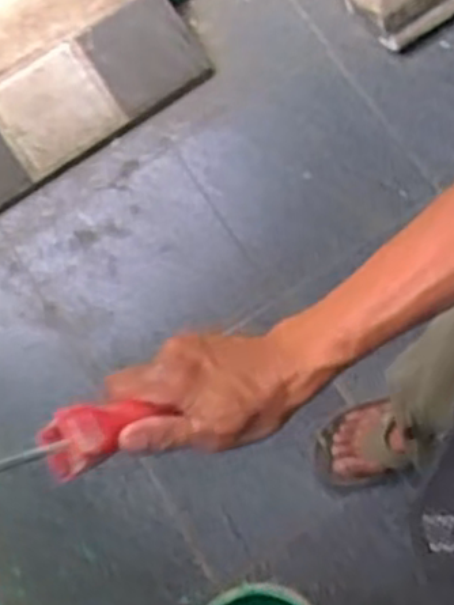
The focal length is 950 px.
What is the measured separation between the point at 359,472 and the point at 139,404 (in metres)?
0.88

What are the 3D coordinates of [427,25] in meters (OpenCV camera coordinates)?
(0.327, -0.452, 1.540)

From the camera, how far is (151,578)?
4.560 ft

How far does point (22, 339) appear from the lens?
149.2 centimetres

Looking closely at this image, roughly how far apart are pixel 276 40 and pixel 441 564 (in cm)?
117.8

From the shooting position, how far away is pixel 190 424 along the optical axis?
21.97 inches

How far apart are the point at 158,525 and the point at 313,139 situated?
0.65 meters

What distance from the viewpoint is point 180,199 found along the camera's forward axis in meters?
1.52

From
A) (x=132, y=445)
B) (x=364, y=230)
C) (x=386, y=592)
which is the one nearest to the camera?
(x=132, y=445)

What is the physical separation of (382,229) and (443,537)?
0.97 m

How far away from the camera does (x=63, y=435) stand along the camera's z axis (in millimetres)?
536

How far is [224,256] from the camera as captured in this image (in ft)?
4.92

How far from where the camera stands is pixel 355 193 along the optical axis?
152.2cm

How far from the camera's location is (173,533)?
4.583 feet

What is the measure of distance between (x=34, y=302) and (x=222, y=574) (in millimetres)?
503

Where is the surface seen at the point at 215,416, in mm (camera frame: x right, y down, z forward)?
(-7, 66, 558)

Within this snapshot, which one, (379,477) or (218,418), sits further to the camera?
(379,477)

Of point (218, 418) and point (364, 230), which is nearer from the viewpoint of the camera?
point (218, 418)

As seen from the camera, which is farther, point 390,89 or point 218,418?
point 390,89

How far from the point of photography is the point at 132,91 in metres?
1.52

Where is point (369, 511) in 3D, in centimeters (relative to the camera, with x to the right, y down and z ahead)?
(20.3, 29.8, 138.2)

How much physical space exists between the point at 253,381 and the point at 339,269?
0.92 metres

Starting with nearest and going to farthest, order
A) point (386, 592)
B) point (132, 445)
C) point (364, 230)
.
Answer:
point (132, 445) → point (386, 592) → point (364, 230)
